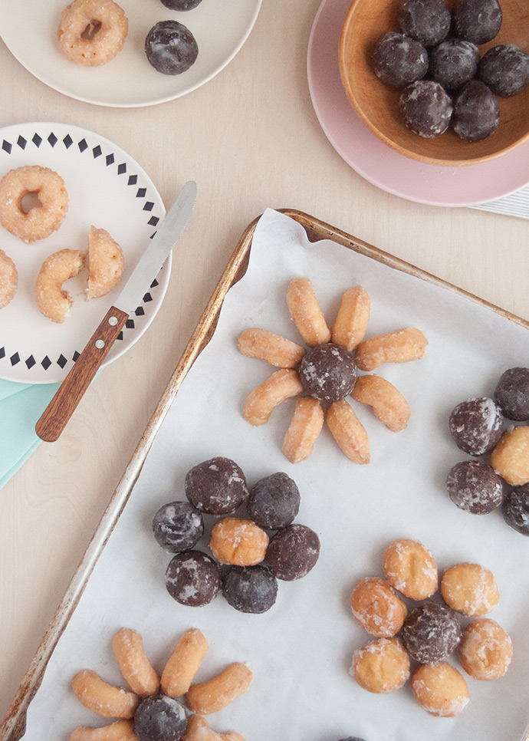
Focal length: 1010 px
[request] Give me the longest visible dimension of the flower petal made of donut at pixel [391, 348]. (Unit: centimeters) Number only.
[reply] 5.0
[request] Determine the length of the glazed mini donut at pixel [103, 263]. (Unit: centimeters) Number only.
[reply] 4.5
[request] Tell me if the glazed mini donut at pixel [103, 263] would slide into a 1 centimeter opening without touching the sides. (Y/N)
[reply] N.
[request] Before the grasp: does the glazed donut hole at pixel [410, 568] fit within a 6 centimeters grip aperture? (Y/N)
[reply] Y.
